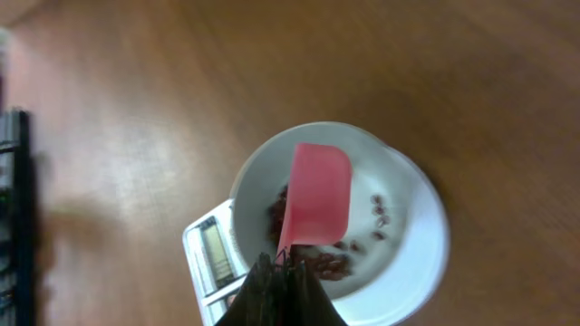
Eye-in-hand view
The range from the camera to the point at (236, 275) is 260 mm.
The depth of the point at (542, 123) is 245 mm.
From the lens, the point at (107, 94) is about 465 mm away.
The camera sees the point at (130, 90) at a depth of 449 mm.
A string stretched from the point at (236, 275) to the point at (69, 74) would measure 512 mm.
